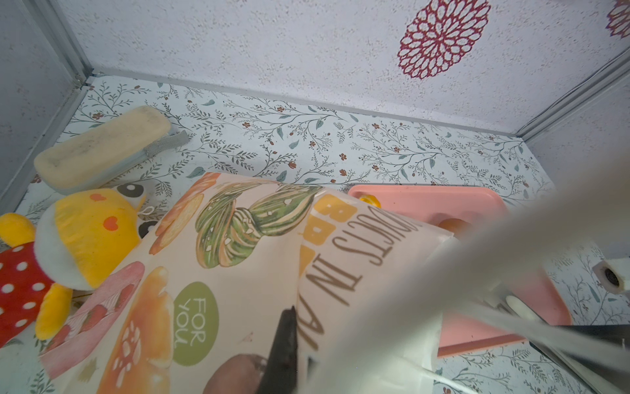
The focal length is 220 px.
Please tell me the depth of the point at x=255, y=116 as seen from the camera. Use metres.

0.477 m

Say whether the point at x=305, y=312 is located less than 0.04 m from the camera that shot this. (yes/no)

no

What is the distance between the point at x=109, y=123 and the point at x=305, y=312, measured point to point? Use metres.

0.419 m

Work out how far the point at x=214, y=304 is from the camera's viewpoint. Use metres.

0.112 m

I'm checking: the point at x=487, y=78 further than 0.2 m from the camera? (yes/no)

yes

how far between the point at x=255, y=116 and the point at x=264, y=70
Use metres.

0.112 m

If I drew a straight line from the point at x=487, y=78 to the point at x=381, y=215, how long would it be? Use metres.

0.673 m

